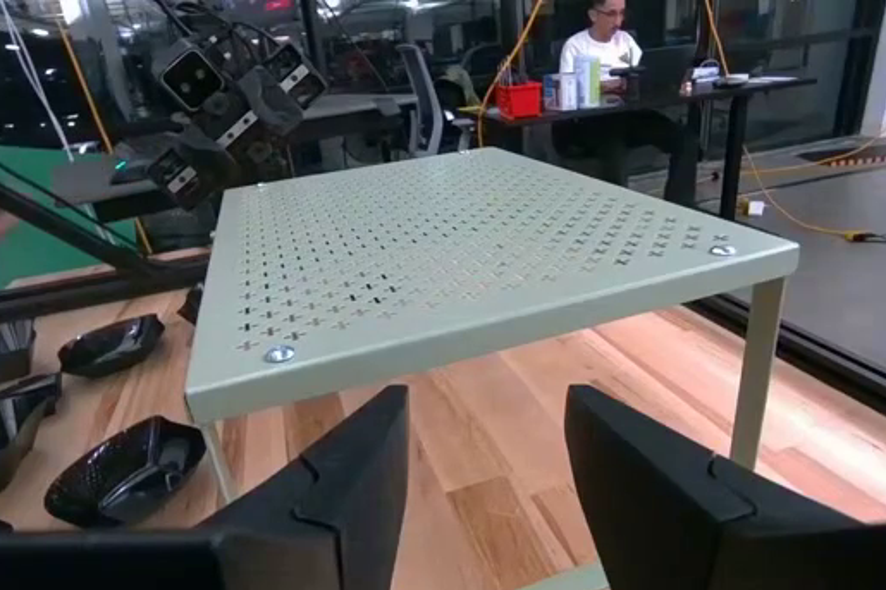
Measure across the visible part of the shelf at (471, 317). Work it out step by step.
Physical span ≈ 22.8 cm
Endpoints: (195, 334), (784, 298)
Span in the image = √((784 − 195)² + (334 − 298)²) = 590 px
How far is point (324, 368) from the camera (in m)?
0.172
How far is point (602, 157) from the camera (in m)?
2.889
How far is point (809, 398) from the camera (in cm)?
37.0
